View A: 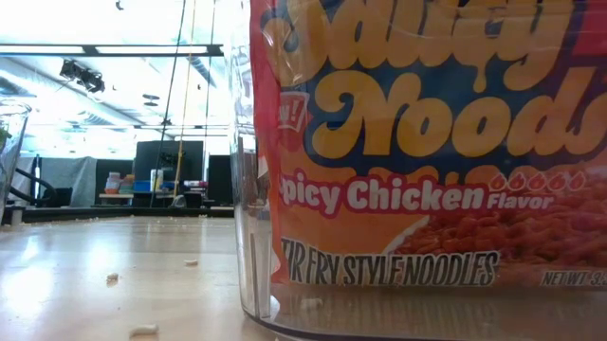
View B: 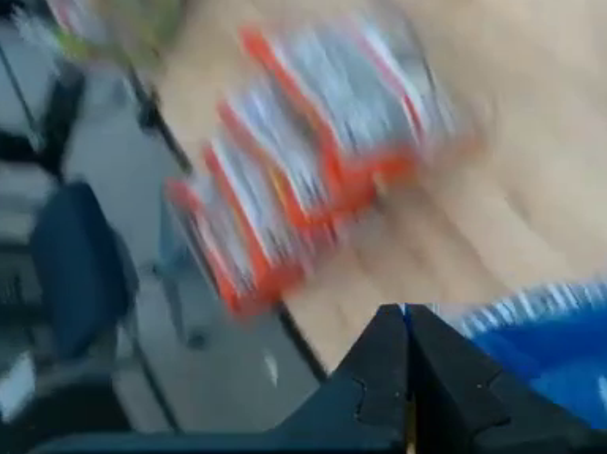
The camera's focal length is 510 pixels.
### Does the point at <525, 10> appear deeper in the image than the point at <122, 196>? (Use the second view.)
No.

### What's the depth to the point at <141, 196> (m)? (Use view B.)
2.33 m.

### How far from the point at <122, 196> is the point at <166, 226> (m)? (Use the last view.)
0.41 m.

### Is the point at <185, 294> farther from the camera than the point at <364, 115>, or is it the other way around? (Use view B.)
The point at <185, 294>.

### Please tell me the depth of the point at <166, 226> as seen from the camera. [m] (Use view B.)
2.17 m.

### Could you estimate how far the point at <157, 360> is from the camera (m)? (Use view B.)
2.37 m.

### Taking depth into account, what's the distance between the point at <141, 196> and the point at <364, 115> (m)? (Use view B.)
2.14 m.

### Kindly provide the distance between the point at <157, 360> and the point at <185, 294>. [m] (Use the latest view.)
0.43 m.

